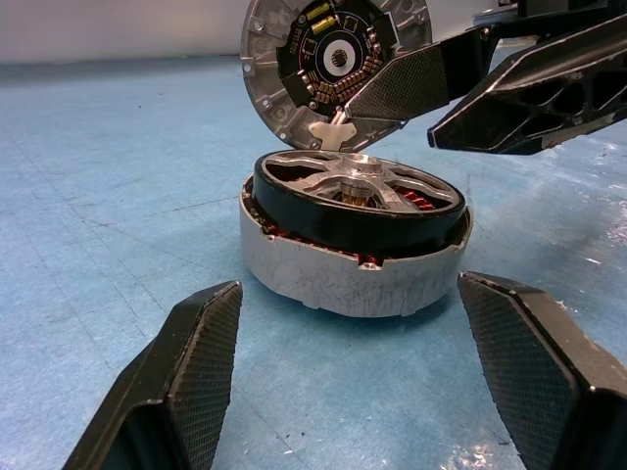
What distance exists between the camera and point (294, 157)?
16.1 centimetres

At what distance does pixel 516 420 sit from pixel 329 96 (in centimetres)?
14.3

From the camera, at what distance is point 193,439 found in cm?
7.0

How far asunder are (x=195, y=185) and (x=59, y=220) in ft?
0.221

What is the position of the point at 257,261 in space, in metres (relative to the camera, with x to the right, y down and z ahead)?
(-0.020, 0.008, 0.137)

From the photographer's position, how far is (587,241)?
197 millimetres

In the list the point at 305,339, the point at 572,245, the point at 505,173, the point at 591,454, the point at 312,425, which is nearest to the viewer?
the point at 591,454

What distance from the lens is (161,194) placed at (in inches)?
8.01

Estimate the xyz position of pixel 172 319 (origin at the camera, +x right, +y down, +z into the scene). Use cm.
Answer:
(-3.0, 1.7, 8.2)

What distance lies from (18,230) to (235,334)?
12.4 centimetres

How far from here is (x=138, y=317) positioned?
5.22 inches

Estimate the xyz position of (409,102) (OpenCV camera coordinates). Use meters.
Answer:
(0.041, -0.059, 0.167)

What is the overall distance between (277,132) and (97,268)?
0.303ft

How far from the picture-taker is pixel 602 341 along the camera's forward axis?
0.143 metres

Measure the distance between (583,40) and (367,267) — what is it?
0.081m

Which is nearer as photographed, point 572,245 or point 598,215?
point 572,245

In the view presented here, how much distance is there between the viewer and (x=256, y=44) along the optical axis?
15.3cm

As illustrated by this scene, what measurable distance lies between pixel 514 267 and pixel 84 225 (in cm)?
19.4

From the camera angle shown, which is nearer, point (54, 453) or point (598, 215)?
point (54, 453)

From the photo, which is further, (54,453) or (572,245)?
(572,245)

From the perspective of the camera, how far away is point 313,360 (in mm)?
124

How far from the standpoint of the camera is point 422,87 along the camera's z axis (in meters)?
0.165

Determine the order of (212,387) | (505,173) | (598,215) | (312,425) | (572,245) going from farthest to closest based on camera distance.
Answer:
1. (505,173)
2. (598,215)
3. (572,245)
4. (312,425)
5. (212,387)
